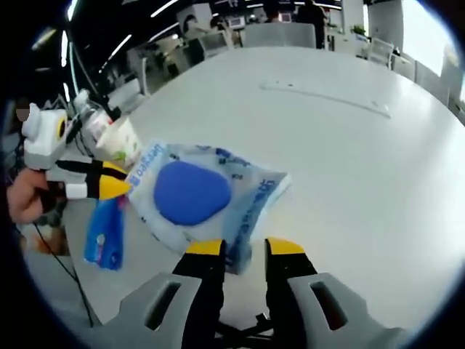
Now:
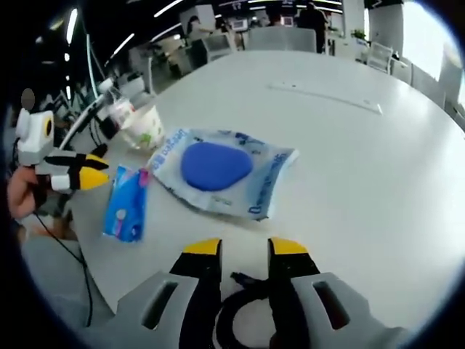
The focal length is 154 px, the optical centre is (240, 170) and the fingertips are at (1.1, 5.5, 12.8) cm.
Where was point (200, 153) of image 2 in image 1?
[174, 176]
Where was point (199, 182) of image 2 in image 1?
[171, 214]
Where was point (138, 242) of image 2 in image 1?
[118, 270]
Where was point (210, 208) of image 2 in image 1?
[180, 248]
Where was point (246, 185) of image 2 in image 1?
[223, 220]
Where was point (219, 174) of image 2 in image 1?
[192, 204]
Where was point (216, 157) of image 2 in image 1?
[191, 182]
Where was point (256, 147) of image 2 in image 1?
[237, 169]
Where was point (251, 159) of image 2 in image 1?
[231, 186]
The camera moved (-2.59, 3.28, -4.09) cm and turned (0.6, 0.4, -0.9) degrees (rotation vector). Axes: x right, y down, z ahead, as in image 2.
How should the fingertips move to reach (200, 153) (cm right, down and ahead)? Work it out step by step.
Match in image 1: (174, 176)
Lens distortion: too large to triangulate
Depth by eye ≈ 22.5 cm
Right of the camera ≈ -6.0 cm
Down from the camera ≈ -2.5 cm
From the fingertips = (right, down, depth) − fingertips = (-6.0, -2.5, 22.5) − (1.1, 5.5, 12.8) = (-7.1, -8.0, 9.7) cm
Between the fingers? no
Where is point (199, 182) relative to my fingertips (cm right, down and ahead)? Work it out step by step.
Match in image 1: (171, 214)
Lens distortion: too large to triangulate
Depth by eye ≈ 19.2 cm
Right of the camera = (x − centre x) × depth / focal length = (199 − 240) × 19.2 / 154 = -5.1 cm
Down from the camera = (y − centre y) × depth / focal length = (182 − 170) × 19.2 / 154 = 1.5 cm
From the fingertips = (right, down, depth) − fingertips = (-5.1, 1.5, 19.2) − (1.1, 5.5, 12.8) = (-6.2, -4.0, 6.4) cm
Between the fingers? no
